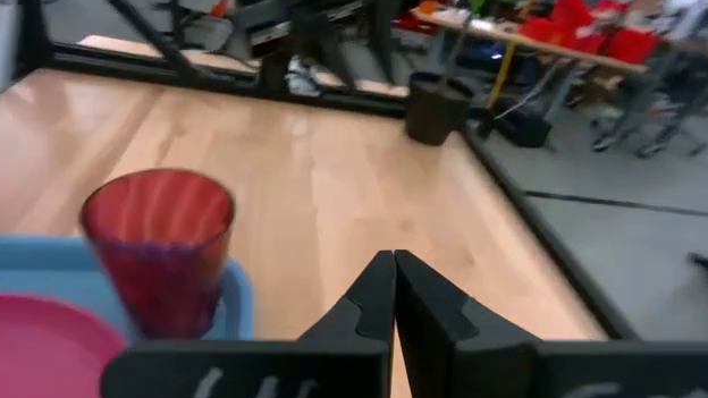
Give me the range from the camera to the spot at pixel (x=432, y=214).
Answer: 47.9 centimeters.
Give me the range from the camera to the spot at pixel (x=339, y=200).
Answer: 46.3 centimeters.
Give me the range from the camera to the spot at pixel (x=631, y=100).
Answer: 300.5 centimeters.
Give me the range from the camera to the spot at pixel (x=419, y=356).
Answer: 7.6 centimeters.
